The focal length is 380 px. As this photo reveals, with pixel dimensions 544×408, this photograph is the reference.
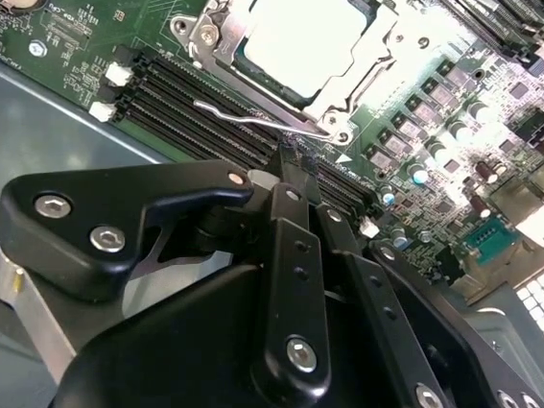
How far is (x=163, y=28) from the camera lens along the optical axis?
16.7 cm

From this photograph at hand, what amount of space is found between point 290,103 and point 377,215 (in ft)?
0.245

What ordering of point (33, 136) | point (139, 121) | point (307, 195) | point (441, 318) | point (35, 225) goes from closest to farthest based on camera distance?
point (35, 225), point (441, 318), point (307, 195), point (33, 136), point (139, 121)

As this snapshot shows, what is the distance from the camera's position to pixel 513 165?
204 millimetres

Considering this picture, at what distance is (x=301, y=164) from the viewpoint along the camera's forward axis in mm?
152

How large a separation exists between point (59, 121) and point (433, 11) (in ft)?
0.580

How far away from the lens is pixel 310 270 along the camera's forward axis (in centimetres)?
8.6

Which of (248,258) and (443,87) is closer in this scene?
(248,258)

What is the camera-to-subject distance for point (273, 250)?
0.087 meters

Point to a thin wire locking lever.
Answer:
[245, 120]

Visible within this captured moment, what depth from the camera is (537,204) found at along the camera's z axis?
0.611 feet

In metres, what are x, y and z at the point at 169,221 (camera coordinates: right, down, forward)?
(-0.026, 0.004, 0.095)

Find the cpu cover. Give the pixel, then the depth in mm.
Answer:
(364, 84), 176 mm

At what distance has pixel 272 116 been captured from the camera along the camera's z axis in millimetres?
189

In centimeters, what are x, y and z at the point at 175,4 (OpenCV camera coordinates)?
(-4.2, -8.7, 16.2)

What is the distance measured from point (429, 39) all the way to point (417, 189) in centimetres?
7.9

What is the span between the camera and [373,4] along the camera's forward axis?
6.23 inches

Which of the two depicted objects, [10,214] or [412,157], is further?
[412,157]

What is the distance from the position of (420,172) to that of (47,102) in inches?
7.46
